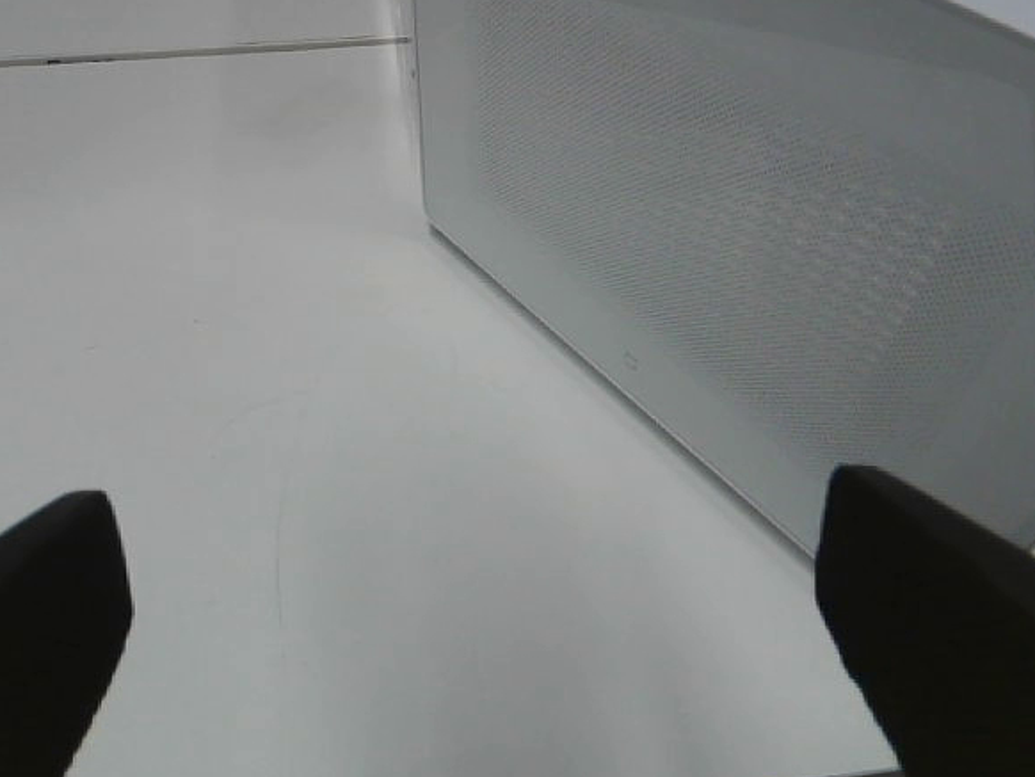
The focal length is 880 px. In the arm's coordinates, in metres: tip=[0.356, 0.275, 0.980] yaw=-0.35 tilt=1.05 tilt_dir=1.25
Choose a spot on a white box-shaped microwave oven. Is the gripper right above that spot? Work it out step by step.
White box-shaped microwave oven: pixel (760, 189)
Spot straight below the gripper: below the picture
Error right in the picture ≈ 0.099 m
Error up in the picture ≈ 0.194 m
Picture right, in the arm's axes = (cos(yaw), sin(yaw)) = (cos(-0.35), sin(-0.35)) = (0.939, -0.343)
Picture up, in the arm's axes = (-sin(yaw), cos(yaw)) = (0.343, 0.939)
Move = error right × picture right + error up × picture up = 0.099 × (0.939, -0.343) + 0.194 × (0.343, 0.939) = (0.160, 0.148) m
New position = tip + move = (0.356, 0.275) + (0.160, 0.148) = (0.516, 0.423) m
Distance to move = √(0.160² + 0.148²) = 0.218 m
Lined up (within 0.02 m)? 0.218 ≥ 0.02, so no
